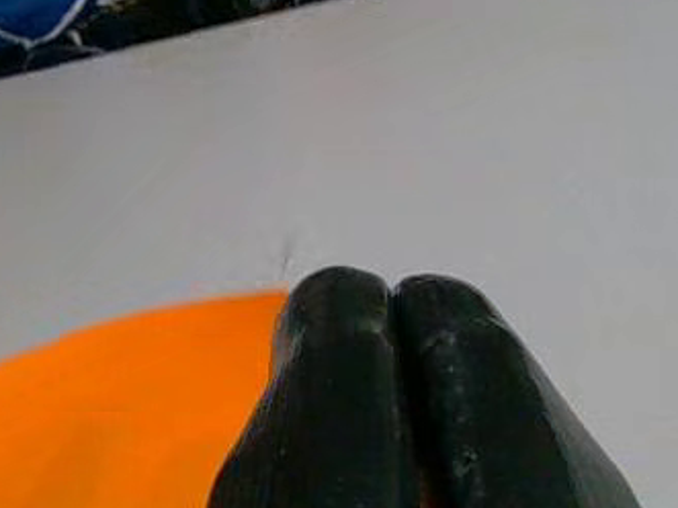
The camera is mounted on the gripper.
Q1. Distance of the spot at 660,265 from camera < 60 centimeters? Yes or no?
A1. Yes

